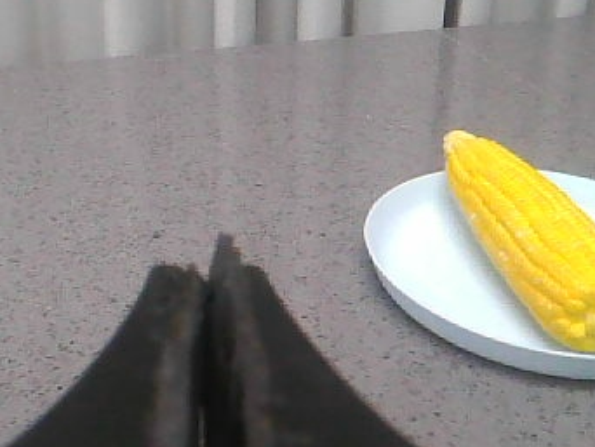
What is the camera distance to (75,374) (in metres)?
0.39

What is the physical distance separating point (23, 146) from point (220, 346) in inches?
21.02

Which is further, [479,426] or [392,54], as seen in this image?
[392,54]

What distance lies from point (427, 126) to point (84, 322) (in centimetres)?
32.7

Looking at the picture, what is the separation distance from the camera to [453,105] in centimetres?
68.9

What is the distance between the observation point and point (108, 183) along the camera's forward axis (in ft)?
1.82

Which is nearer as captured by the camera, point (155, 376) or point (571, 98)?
point (155, 376)

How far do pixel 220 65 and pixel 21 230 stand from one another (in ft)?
1.04

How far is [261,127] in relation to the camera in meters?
0.64

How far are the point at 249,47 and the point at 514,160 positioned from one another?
37.9cm

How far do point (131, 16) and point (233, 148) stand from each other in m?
0.24

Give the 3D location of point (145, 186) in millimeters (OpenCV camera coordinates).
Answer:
(-99, -23, 553)

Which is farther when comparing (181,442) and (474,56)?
(474,56)

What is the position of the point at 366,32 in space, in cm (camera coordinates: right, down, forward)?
(7.2, -19.8, 88.2)

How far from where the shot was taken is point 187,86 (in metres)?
0.72

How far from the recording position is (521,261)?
16.98 inches

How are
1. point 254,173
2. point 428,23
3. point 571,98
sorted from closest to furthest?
point 254,173 → point 571,98 → point 428,23

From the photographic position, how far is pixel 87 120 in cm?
64.5

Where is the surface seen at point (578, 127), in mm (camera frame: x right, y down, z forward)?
(207, -72, 655)

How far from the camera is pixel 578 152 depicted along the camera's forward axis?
0.62m

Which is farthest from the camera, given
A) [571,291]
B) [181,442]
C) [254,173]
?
[254,173]

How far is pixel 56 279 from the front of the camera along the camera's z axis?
0.46 m

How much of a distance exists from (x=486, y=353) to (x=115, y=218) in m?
0.23
